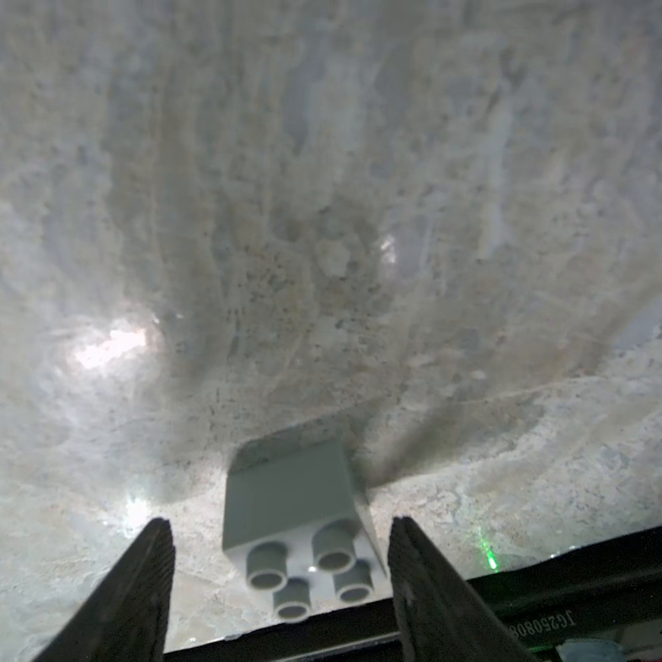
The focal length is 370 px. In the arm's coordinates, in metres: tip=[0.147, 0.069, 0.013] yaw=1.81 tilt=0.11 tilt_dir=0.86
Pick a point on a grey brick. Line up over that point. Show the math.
Grey brick: at (297, 517)
Going straight down, the gripper lands at: (278, 538)
Error right in the picture: about 0.004 m
Error up in the picture: about 0.019 m
Picture right, in the arm's axes = (cos(yaw), sin(yaw)) = (cos(1.81), sin(1.81)) = (-0.237, 0.972)
Picture up, in the arm's axes = (-sin(yaw), cos(yaw)) = (-0.972, -0.237)
Move = error right * picture right + error up * picture up = 0.004 * (-0.237, 0.972) + 0.019 * (-0.972, -0.237) = (-0.019, -0.001) m
Goal = tip + move = (0.147, 0.069) + (-0.019, -0.001) = (0.128, 0.068) m
Distance to move = sqrt((-0.019)^2 + (-0.001)^2) = 0.019 m
Lined up before the move (within 0.02 m)? 0.019 < 0.02, so yes
